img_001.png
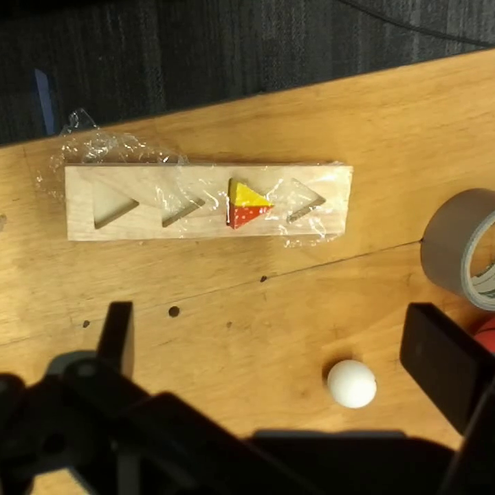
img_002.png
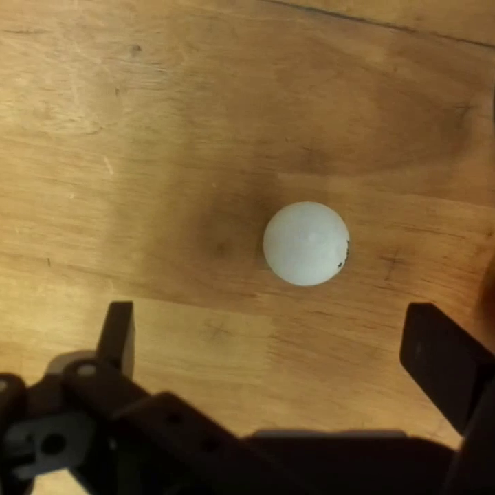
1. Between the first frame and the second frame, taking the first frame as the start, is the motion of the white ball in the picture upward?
yes
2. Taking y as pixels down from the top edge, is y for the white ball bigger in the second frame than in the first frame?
no
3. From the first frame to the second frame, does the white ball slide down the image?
no
